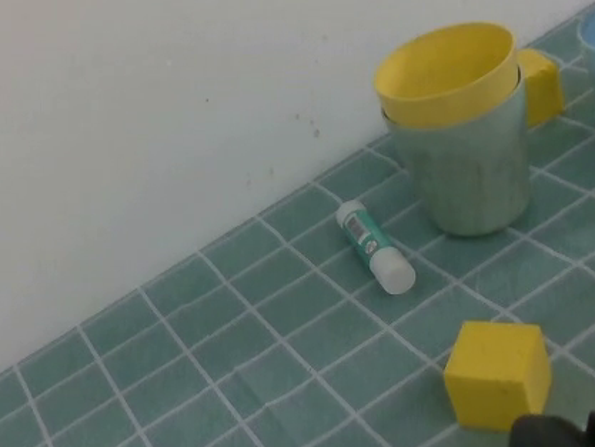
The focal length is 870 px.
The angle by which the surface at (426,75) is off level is 66°.
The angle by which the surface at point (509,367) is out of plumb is 87°.
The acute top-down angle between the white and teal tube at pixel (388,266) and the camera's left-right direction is 71°.
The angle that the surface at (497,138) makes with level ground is 82°.
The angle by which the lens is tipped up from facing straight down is 58°.
